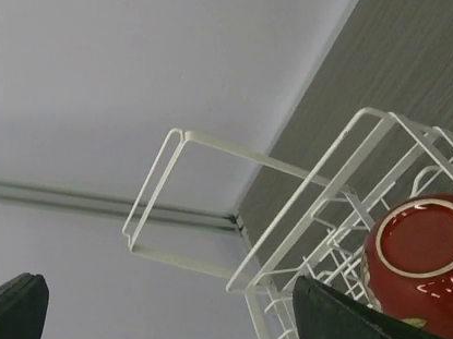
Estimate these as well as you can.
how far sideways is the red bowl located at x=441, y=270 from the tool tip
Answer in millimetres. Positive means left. -166
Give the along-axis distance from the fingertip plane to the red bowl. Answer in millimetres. 65
